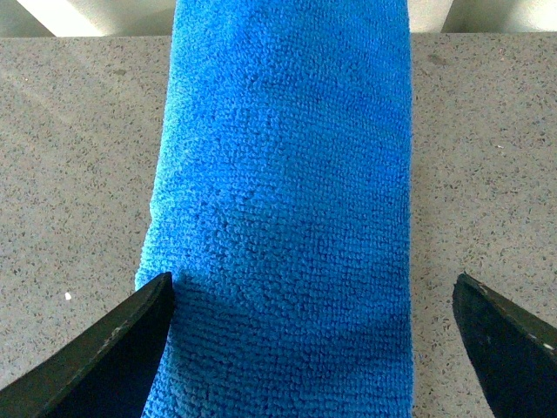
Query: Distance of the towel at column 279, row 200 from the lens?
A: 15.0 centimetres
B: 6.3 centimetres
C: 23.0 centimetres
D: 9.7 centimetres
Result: D
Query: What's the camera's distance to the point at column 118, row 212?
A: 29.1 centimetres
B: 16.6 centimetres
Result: A
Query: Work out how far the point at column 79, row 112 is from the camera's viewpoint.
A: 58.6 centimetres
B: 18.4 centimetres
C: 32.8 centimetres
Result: C
